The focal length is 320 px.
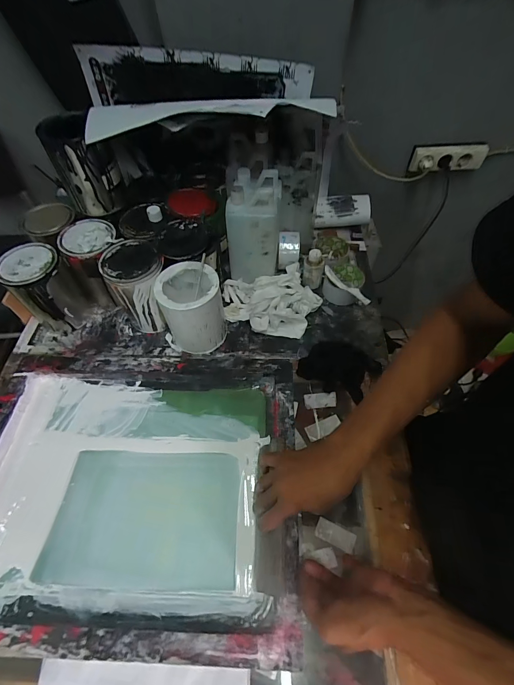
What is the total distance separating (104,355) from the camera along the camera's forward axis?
2.052ft

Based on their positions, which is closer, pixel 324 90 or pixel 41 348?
pixel 41 348

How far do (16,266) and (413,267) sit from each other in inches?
46.27

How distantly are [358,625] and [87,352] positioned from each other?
59.1cm

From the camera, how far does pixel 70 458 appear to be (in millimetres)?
526

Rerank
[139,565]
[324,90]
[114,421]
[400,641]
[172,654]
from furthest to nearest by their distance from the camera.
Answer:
[324,90], [114,421], [139,565], [172,654], [400,641]

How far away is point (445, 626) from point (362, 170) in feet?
2.90

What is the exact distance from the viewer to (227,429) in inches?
21.49

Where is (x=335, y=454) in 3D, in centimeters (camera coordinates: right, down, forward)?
(9.4, 13.4, 38.6)

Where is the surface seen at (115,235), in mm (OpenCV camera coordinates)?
(-272, -205, 617)

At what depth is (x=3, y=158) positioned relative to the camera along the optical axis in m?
0.85

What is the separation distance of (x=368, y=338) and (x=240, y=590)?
0.47m

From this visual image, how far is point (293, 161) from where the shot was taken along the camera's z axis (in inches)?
24.89

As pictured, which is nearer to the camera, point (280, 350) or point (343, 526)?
point (343, 526)

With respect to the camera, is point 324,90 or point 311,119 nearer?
point 311,119

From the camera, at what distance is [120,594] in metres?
0.43

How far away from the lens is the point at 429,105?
85.3 cm

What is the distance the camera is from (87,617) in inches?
16.25

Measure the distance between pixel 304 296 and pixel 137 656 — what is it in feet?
1.96

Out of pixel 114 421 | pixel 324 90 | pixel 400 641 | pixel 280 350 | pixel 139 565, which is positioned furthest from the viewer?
pixel 324 90

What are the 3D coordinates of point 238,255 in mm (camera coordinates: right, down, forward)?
(-37, -172, 631)

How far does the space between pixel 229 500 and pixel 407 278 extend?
1.08 metres

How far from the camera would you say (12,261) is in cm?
57.0
